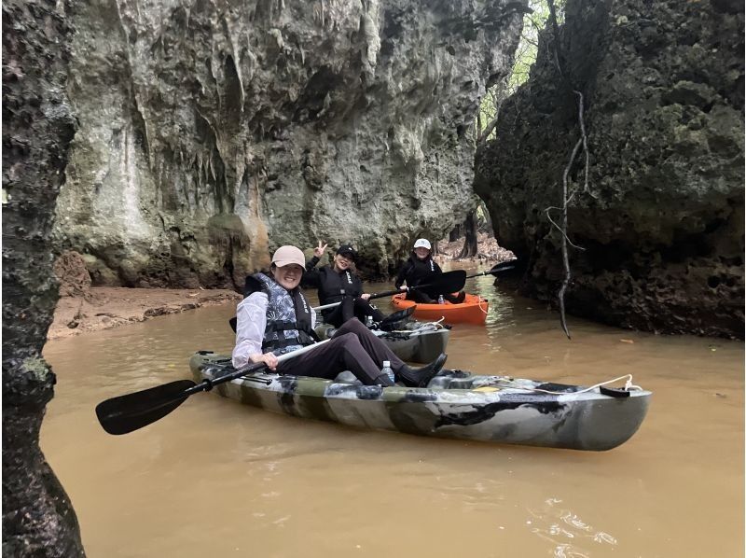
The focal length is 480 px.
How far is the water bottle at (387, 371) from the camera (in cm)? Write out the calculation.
Edge pixels: (384, 360), (391, 382)
Physical span ≈ 16.8 cm
Apparent span = sqrt((391 - 384)^2 + (382 - 360)^2) = 23 px
Depth = focal length * physical span / apparent span = 480 * 16.8 / 23 = 350.6 cm
